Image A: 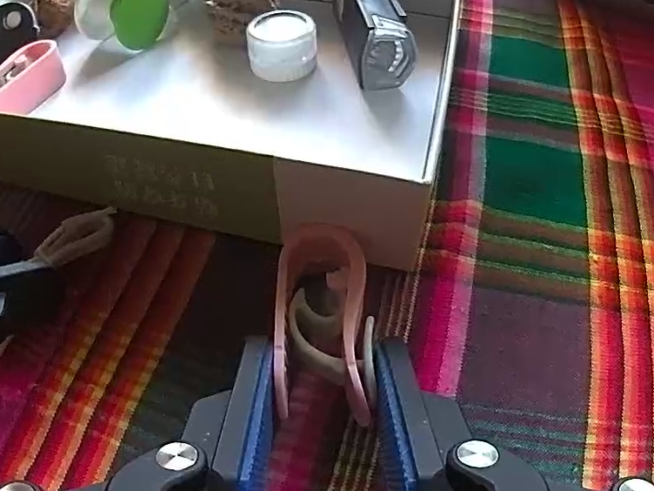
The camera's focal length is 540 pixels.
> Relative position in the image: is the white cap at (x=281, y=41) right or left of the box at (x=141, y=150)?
right
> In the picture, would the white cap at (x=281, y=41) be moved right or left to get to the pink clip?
left
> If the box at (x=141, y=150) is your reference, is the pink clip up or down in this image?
up
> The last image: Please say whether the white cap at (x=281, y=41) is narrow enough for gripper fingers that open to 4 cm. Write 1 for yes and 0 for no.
1
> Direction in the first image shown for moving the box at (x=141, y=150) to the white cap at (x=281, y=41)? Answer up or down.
up
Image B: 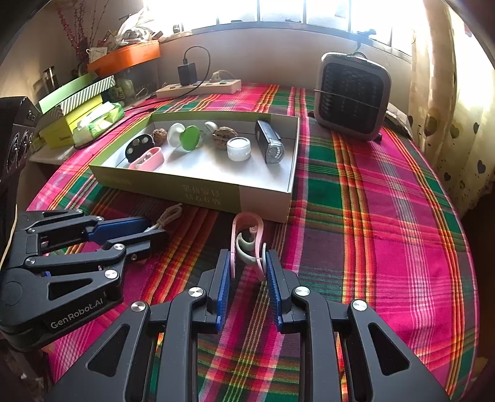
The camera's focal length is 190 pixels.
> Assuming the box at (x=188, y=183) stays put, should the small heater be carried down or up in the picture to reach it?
down
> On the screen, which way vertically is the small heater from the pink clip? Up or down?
up
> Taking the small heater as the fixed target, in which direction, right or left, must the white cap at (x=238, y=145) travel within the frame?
right
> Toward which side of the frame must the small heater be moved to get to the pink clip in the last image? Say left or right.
left
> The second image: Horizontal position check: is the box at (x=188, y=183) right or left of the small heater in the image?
left
